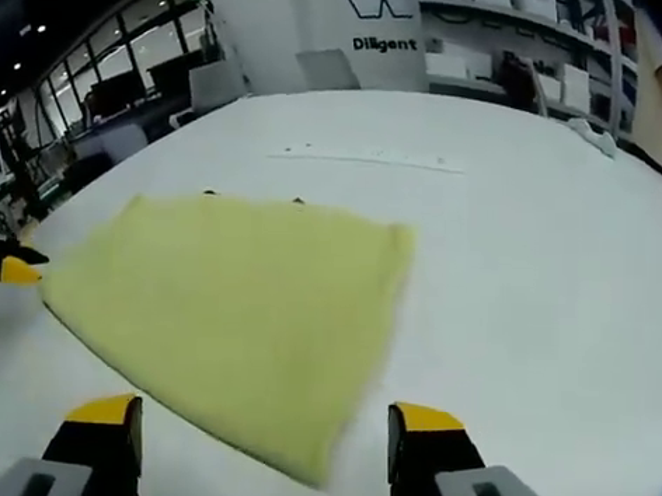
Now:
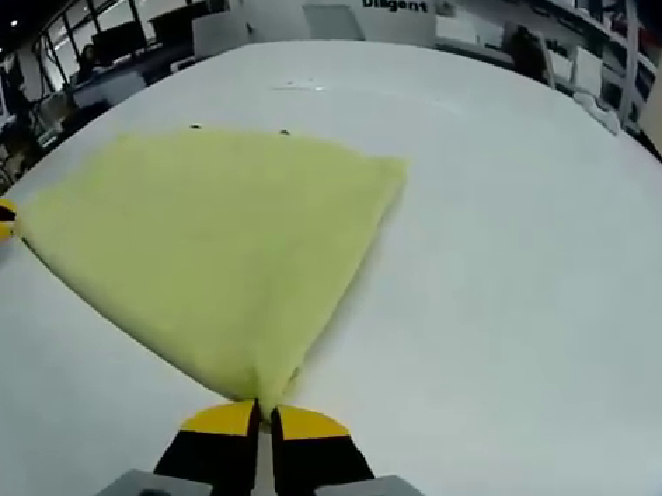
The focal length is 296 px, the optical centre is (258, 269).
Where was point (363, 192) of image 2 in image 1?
[376, 292]
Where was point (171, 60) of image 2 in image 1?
[170, 112]
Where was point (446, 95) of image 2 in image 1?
[450, 150]
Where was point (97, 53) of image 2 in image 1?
[97, 103]
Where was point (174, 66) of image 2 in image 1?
[173, 118]
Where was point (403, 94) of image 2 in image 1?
[407, 154]
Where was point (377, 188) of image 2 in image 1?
[391, 285]
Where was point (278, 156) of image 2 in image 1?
[284, 246]
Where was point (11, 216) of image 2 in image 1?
moved
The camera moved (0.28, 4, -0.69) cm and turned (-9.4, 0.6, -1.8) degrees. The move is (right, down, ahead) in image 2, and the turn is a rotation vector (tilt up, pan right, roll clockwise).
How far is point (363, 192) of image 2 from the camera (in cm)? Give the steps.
Match in image 1: (376, 292)
Lens distortion: too large to triangulate
Estimated depth ≈ 18.8 cm
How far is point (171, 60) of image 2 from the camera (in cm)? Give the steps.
Match in image 1: (170, 112)
Lens distortion: too large to triangulate
Estimated depth ≈ 175.0 cm
